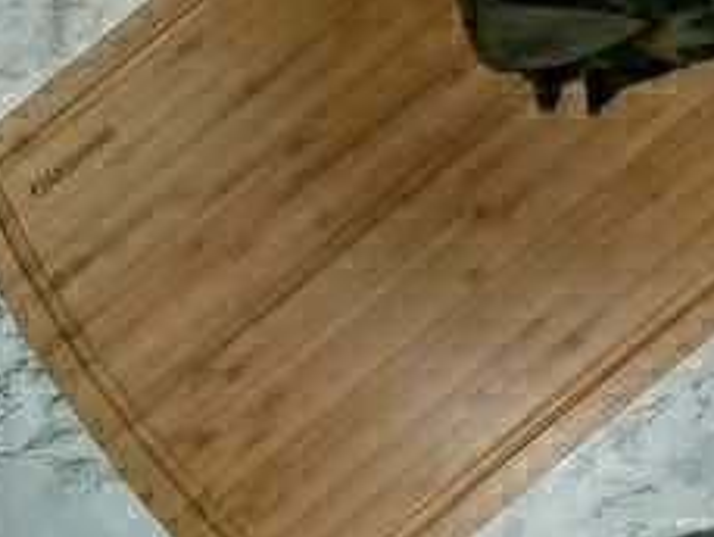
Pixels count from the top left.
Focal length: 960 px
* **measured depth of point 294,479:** 44.5 cm
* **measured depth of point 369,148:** 45.7 cm
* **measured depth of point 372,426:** 44.2 cm
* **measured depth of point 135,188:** 47.6 cm
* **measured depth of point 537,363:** 43.3 cm
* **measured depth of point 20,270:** 48.2 cm
